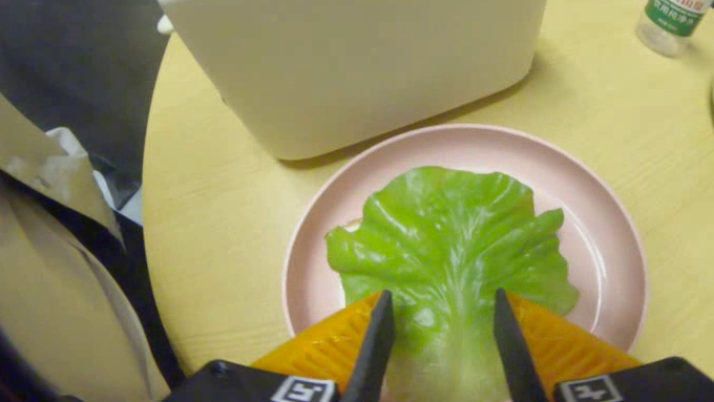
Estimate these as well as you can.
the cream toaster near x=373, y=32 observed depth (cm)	14
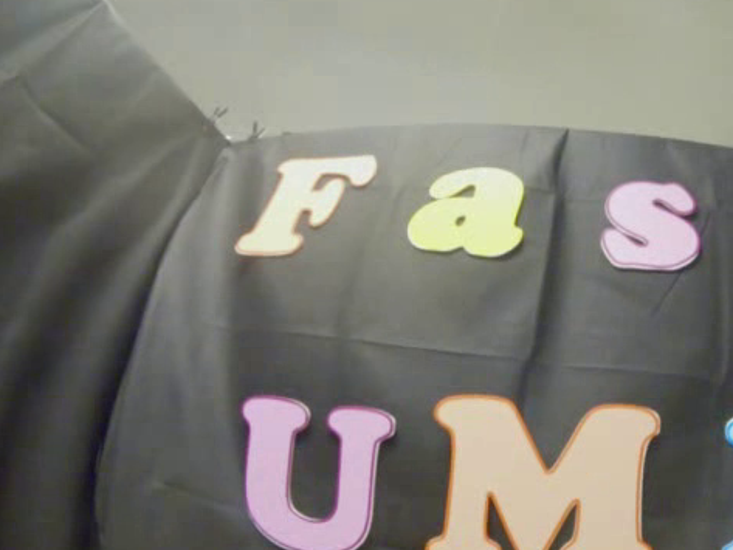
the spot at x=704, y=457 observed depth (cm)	54
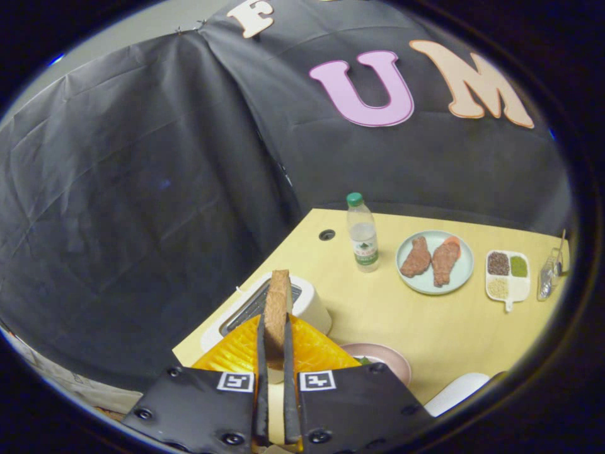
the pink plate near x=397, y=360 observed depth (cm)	26
